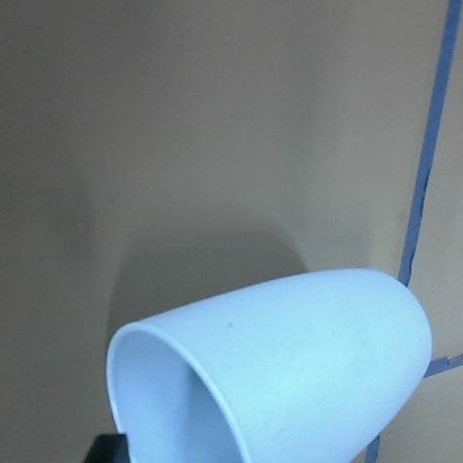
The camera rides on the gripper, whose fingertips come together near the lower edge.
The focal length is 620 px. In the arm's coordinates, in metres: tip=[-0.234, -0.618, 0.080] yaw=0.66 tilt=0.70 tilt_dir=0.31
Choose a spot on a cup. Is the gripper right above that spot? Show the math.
Cup: pixel (249, 392)
Going straight down, the gripper lands at: (268, 425)
Error right in the image ≈ -0.002 m
Error up in the image ≈ 0.008 m
Image right, in the arm's axes = (cos(yaw), sin(yaw)) = (cos(0.66), sin(0.66)) = (0.790, 0.613)
Image up, in the arm's axes = (-sin(yaw), cos(yaw)) = (-0.613, 0.790)
Move = error right · image right + error up · image up = -0.002 · (0.790, 0.613) + 0.008 · (-0.613, 0.790) = (-0.006, 0.005) m
New position = tip + move = (-0.234, -0.618) + (-0.006, 0.005) = (-0.240, -0.613) m
Distance to move = √((-0.006)² + 0.005²) = 0.008 m
Lined up (within 0.02 m)? 0.008 < 0.02, so yes
